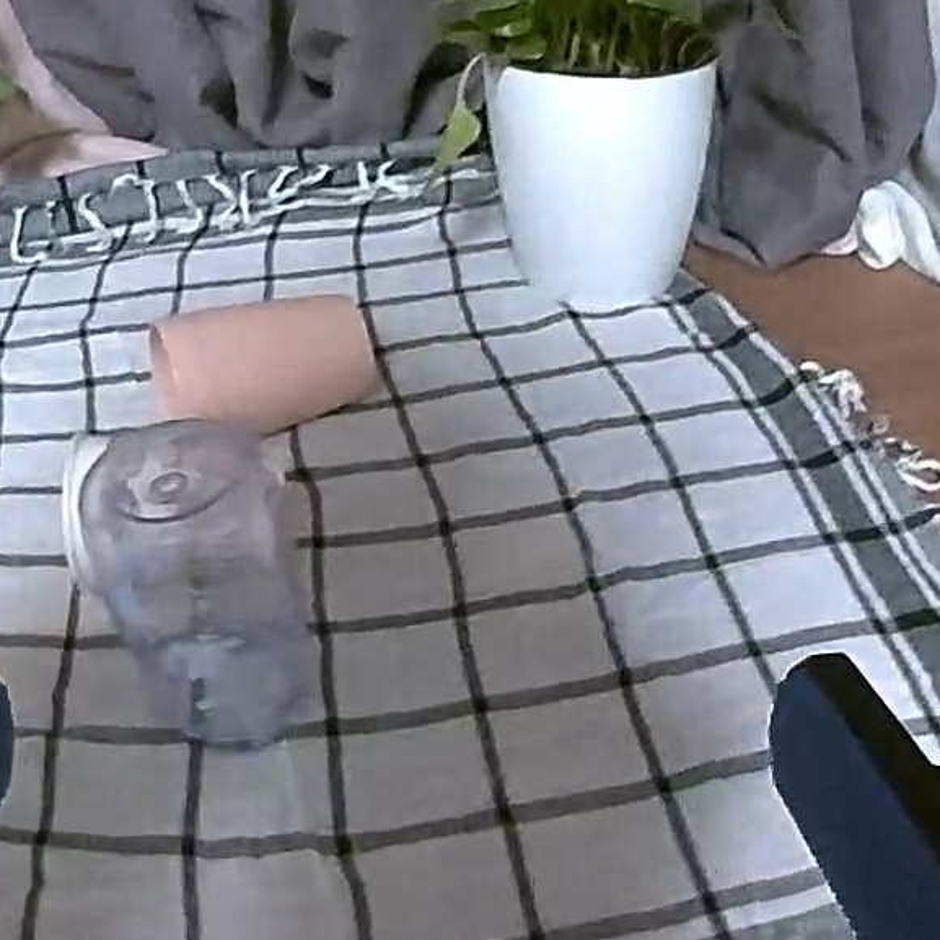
The longest measurement of the pink cup at 281,362 is around 0.12 m.
In camera coordinates, the grey-and-white checked cloth at 517,906 has a depth of 0.31 m.
The pink cup at 281,362 has a width of 0.07 m.
Seen from the camera, the white potted plant at 634,67 lies at a depth of 0.57 m.
